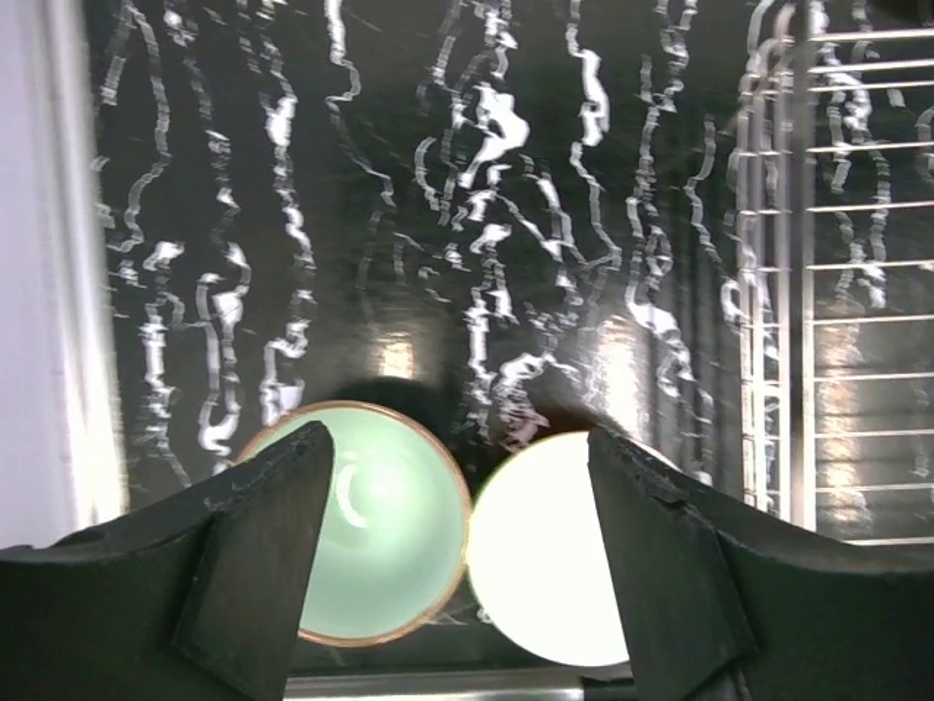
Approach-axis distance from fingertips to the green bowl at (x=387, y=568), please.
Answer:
0.026 metres
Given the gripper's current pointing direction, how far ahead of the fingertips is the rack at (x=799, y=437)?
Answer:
0.095 metres
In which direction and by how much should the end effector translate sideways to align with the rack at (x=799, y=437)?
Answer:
right: 0.192 metres
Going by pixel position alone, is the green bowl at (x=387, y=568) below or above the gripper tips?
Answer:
below
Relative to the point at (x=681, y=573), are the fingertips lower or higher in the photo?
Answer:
higher
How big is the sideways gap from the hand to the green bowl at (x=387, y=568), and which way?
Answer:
left: 0.041 metres
